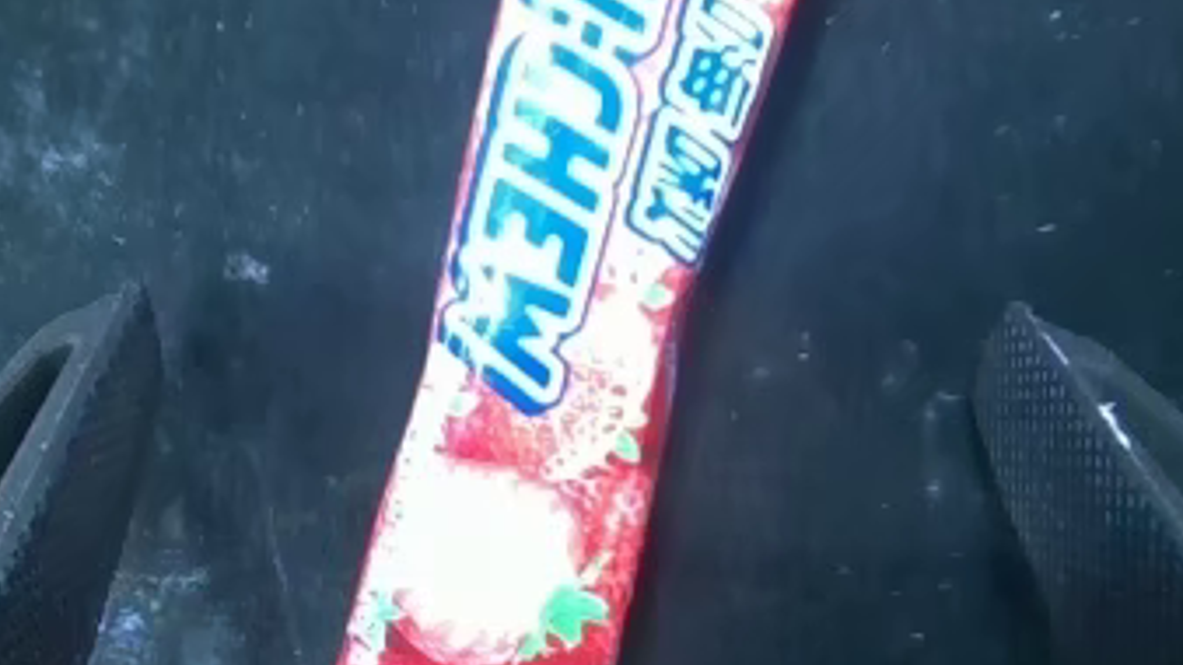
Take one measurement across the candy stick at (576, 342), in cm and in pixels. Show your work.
Actual size ≈ 2.6 cm
Edge pixels: (434, 307), (675, 367)
Size in pixels = √((675 − 434)² + (367 − 307)²) = 248 px
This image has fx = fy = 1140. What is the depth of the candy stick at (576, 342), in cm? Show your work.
Depth = focal length × actual size / size in pixels = 1140 × 2.6 / 248 = 12.0 cm
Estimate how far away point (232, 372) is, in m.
0.14
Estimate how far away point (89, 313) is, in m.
0.12
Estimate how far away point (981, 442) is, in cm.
13.3
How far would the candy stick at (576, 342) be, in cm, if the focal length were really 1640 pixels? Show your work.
Depth = focal length × actual size / size in pixels = 1640 × 2.6 / 248 = 17.2 cm
